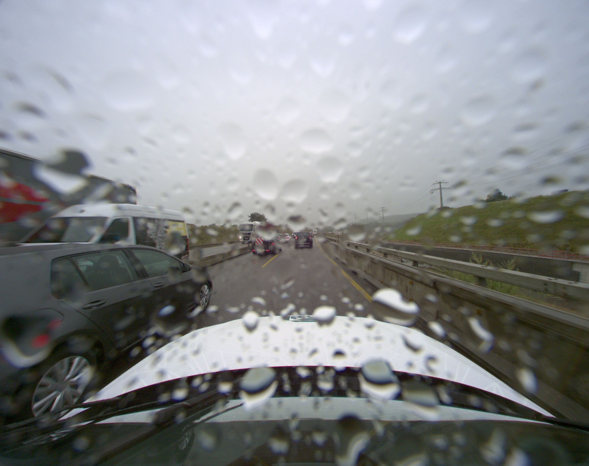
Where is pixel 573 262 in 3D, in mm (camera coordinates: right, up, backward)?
(39904, -4402, -31983)

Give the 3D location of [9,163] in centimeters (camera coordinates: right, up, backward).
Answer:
(-826, 192, -629)

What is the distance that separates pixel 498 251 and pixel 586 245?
12050mm

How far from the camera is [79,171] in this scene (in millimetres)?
8318

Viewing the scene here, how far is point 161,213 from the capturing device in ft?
28.2

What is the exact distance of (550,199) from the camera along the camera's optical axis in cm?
5539

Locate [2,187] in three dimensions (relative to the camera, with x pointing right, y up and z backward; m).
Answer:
(-8.15, 1.21, -6.07)

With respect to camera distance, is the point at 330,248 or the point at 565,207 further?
the point at 565,207

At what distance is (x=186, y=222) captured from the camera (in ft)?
34.1

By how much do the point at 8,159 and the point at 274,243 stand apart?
36.1 feet

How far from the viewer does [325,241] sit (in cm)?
1703

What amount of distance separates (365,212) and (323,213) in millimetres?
3161

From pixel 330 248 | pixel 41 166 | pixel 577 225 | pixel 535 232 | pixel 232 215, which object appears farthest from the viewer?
pixel 535 232

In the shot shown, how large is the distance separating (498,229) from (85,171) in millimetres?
75103

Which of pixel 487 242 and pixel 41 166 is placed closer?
pixel 41 166

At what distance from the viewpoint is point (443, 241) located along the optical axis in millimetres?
73648

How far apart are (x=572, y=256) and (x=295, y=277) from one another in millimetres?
50225

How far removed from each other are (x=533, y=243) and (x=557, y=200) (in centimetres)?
2333

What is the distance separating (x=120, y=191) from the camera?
33.6 feet

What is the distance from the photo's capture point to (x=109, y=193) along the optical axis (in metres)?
9.60

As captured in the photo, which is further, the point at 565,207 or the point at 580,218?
the point at 565,207

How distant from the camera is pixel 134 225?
7.44 metres

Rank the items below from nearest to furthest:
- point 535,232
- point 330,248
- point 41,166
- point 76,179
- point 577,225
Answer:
point 41,166
point 76,179
point 330,248
point 577,225
point 535,232
